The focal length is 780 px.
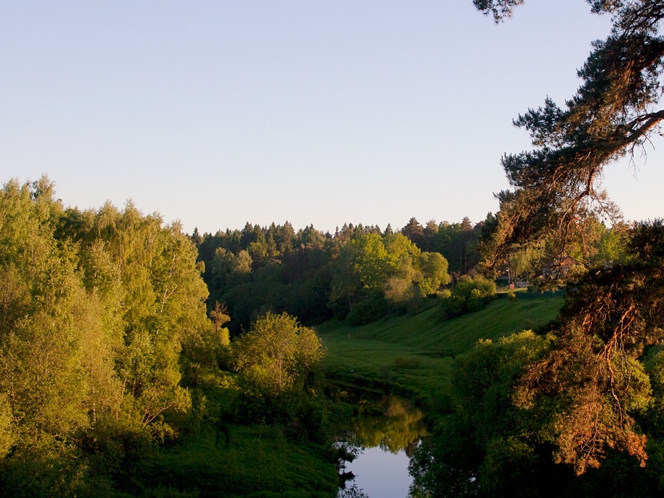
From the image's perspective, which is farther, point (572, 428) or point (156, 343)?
point (156, 343)

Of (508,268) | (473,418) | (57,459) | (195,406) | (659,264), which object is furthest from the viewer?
(195,406)

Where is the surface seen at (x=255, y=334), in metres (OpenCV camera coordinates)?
(-6.02, 6.80, 65.89)

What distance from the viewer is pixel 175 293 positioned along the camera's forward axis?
218 feet

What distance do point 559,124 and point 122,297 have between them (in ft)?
168

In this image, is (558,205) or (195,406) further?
(195,406)

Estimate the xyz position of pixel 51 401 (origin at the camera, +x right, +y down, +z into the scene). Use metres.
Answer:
(-14.19, 7.61, 42.75)

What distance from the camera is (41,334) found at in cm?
4410

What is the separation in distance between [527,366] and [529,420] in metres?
17.4

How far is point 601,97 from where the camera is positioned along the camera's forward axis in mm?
11869

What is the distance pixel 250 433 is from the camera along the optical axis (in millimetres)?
58488

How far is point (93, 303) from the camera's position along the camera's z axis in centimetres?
5040

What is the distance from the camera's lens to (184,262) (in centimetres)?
6786

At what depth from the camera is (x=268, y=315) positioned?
229 ft

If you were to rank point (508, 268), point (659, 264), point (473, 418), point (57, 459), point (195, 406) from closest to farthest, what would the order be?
point (659, 264) → point (508, 268) → point (473, 418) → point (57, 459) → point (195, 406)

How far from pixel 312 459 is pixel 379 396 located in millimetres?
25914

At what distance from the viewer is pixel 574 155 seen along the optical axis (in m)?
12.1

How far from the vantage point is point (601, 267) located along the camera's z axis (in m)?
12.1

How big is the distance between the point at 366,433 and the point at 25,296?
29.3 metres

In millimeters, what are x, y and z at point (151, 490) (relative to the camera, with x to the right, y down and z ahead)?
(-9788, 13147, 46158)

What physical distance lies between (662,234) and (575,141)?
206 cm

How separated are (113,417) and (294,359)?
21.2 metres

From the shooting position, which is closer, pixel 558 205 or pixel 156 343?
pixel 558 205
